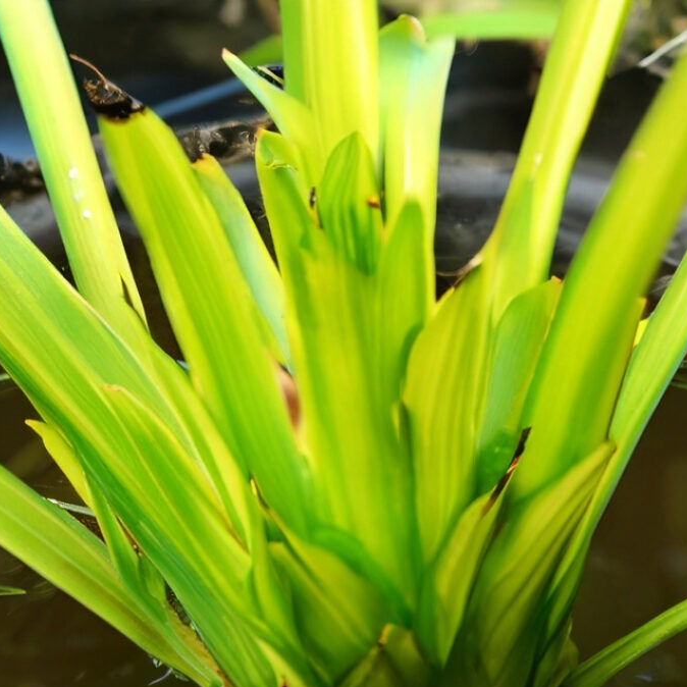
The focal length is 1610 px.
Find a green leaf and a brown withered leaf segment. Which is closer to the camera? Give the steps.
Green leaf: at (211, 306), depth ≈ 38.9 cm
Brown withered leaf segment: at (107, 95), depth ≈ 35.1 cm
Depths: 35.1 < 38.9
Closer to the camera: brown withered leaf segment
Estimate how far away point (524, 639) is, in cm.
45.3
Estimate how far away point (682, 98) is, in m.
0.322
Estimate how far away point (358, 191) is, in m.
0.370
